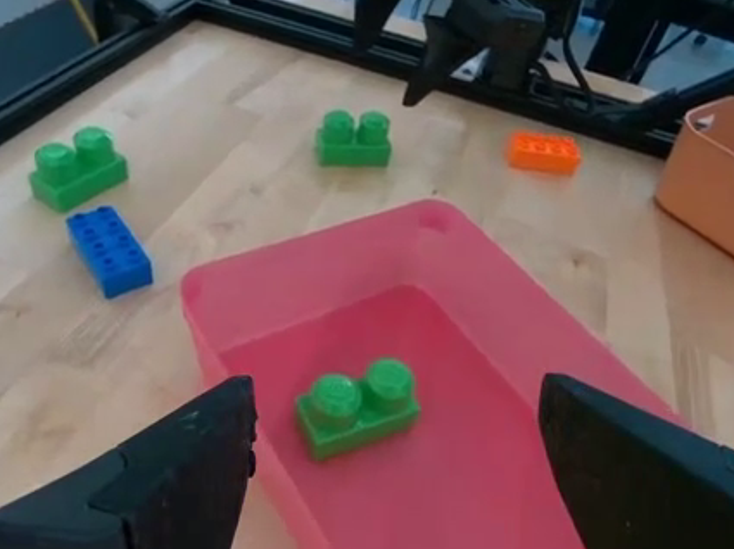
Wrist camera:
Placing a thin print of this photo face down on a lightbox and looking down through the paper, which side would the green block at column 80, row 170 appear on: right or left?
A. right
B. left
A.

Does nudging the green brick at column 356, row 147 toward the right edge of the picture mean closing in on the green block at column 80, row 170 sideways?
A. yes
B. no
B.

